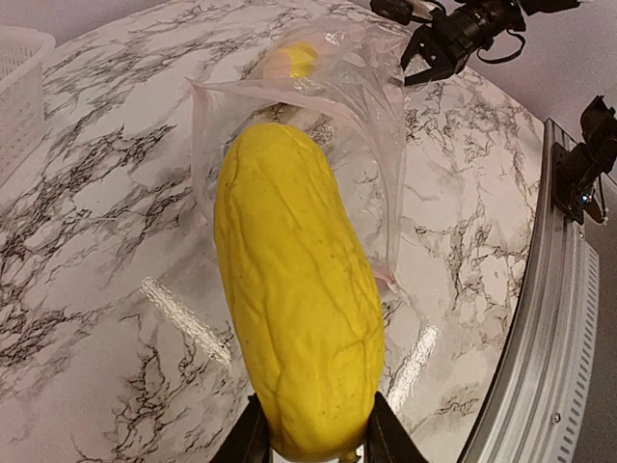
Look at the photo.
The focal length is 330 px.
the spot at pixel (319, 174) further than 20 cm from cam
Answer yes or no.
=> no
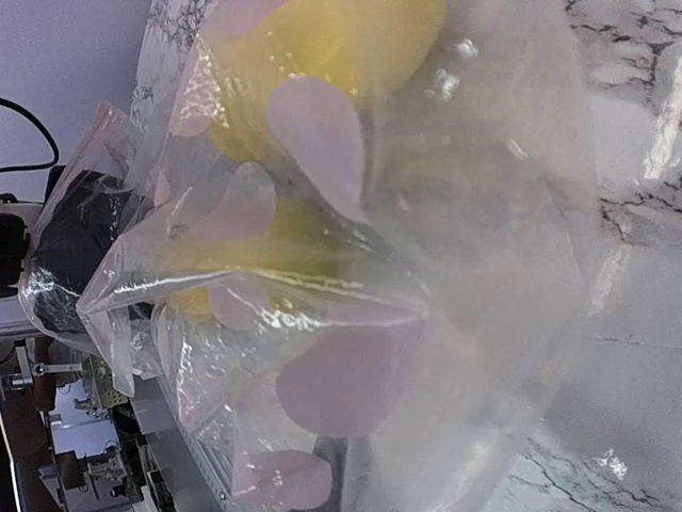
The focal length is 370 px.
the spot at pixel (313, 336) further than 8 cm from cam
Answer yes or no.
=> yes
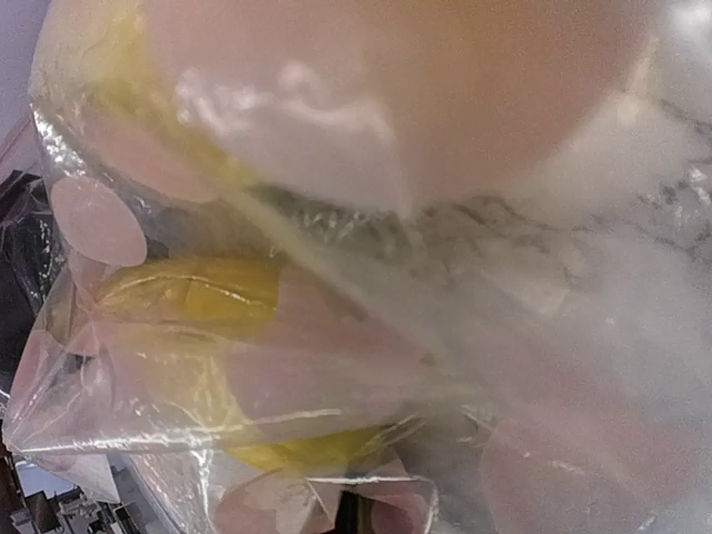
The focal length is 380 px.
the spot at pixel (365, 292) further than 5 cm from cam
Answer yes or no.
=> yes
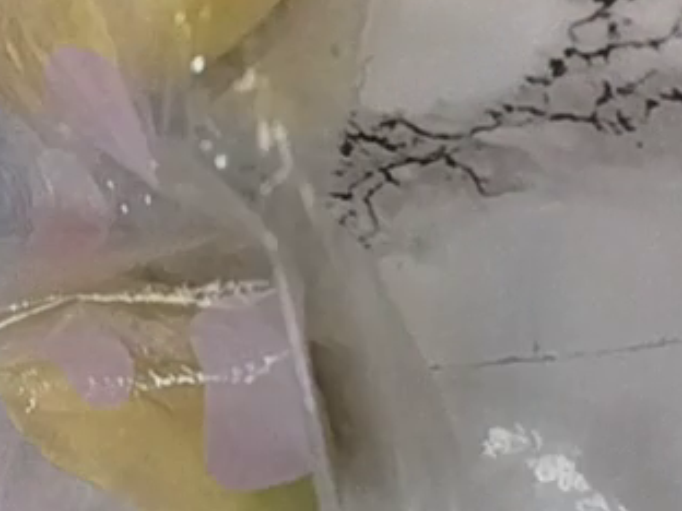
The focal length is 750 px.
the spot at pixel (597, 357) further than 4.2 cm from cam
Answer yes or no.
=> yes
